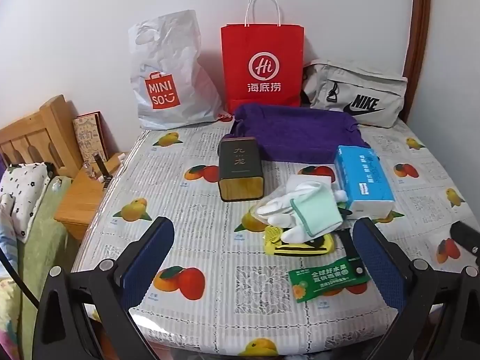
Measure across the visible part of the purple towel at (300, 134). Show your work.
Actual size ≈ 34.5 cm
Endpoints: (231, 129), (363, 140)
Size in pixels = √((363 - 231)² + (140 - 129)²) = 132 px
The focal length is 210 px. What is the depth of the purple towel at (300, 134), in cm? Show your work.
Depth = focal length × actual size / size in pixels = 210 × 34.5 / 132 = 54.9 cm
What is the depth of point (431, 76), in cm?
59.3
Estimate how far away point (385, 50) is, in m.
0.662
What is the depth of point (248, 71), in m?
0.570
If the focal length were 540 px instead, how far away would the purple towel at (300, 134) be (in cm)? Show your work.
Depth = focal length × actual size / size in pixels = 540 × 34.5 / 132 = 141.1 cm
